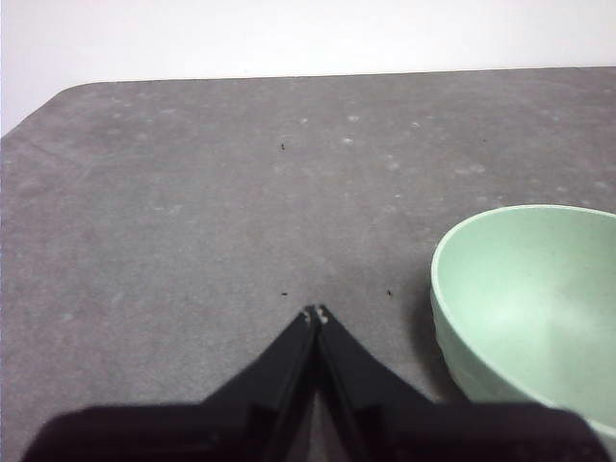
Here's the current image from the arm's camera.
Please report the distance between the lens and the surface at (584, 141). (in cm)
~50.9 centimetres

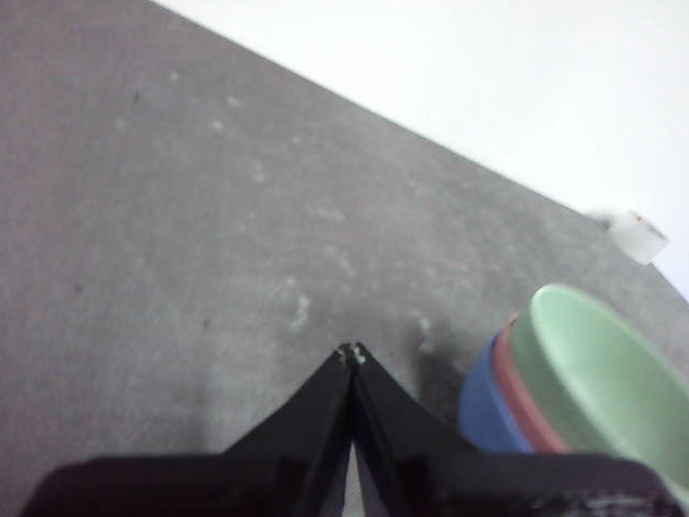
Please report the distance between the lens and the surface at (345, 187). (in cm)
~56.1 centimetres

